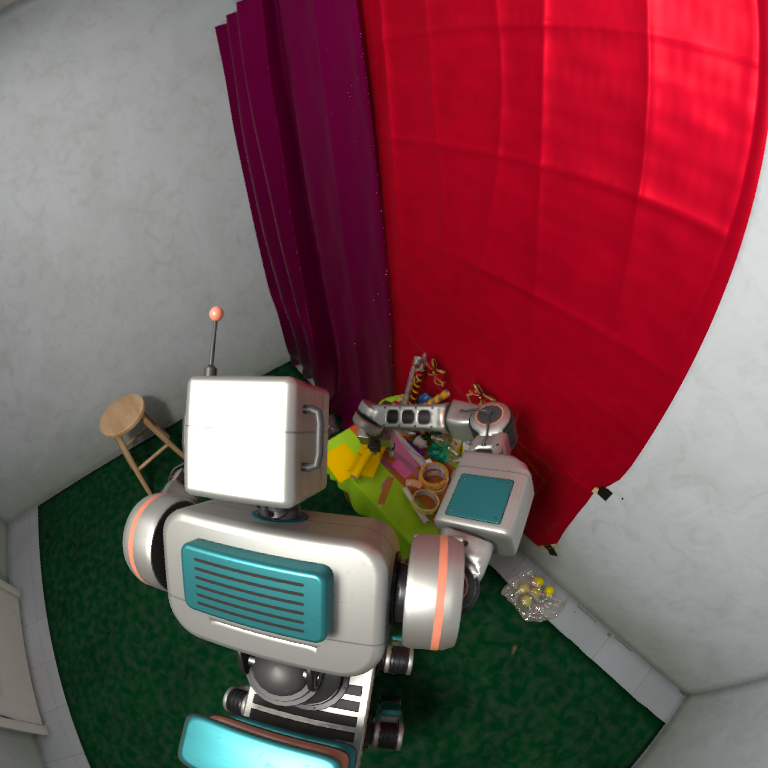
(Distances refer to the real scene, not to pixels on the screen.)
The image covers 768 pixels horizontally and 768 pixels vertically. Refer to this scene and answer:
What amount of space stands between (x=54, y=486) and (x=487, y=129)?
9.445ft

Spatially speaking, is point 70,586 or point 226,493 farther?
point 70,586

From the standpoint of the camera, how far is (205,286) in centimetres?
186.1

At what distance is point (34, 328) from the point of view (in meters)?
1.296

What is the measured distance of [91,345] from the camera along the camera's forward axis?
156.8 cm

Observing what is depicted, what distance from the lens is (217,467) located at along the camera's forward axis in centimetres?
44.7

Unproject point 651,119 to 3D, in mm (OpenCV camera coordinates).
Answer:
(433, -428, 386)

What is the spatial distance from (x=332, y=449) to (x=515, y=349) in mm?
766

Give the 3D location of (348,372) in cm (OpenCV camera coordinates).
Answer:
(-17.8, -5.8, 187.4)

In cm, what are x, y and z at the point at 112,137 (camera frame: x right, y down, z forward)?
(-123.7, -112.3, 112.2)

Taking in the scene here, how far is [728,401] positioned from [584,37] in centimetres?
71.3

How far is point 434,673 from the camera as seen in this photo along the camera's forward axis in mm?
1092

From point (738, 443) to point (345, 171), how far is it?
127.9cm

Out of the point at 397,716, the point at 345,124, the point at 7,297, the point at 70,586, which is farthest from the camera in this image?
the point at 70,586

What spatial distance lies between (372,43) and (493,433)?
3.481 ft

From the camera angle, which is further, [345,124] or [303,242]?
[303,242]

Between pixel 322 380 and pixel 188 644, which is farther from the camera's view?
pixel 322 380

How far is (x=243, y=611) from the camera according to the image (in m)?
0.459

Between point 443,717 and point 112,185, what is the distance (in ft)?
8.569

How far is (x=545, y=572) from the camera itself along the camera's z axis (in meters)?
1.335

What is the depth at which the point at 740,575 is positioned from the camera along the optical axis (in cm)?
54.3

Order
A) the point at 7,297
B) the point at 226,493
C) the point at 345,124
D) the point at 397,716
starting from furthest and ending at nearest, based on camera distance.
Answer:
the point at 7,297 → the point at 345,124 → the point at 397,716 → the point at 226,493

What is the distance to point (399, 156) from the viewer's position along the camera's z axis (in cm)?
91.6
